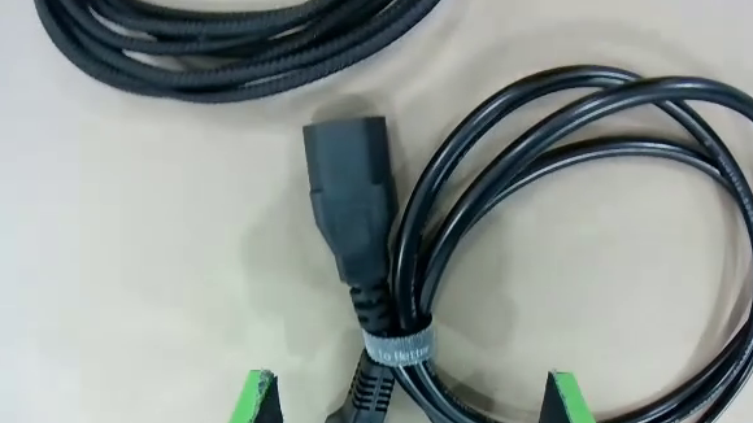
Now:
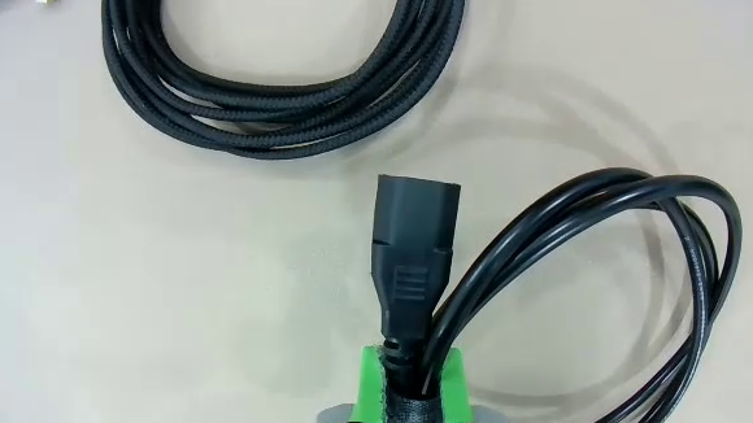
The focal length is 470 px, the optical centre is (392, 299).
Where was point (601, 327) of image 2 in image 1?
[633, 325]
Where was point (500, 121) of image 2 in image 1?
[518, 57]
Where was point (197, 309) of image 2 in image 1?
[136, 297]
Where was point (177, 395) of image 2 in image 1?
[120, 399]
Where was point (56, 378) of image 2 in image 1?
out of view
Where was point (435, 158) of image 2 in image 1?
[433, 102]
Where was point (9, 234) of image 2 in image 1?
out of view
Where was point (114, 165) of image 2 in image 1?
[41, 122]
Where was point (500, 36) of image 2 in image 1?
out of view
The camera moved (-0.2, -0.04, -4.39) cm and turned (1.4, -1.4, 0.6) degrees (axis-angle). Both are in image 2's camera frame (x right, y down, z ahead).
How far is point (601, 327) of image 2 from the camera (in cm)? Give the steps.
Same point in image 1: (633, 325)
Lens distortion: too large to triangulate
Depth ≈ 19.9 cm
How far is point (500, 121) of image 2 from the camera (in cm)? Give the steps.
Same point in image 1: (518, 57)
Lens distortion: too large to triangulate
Depth ≈ 16.2 cm
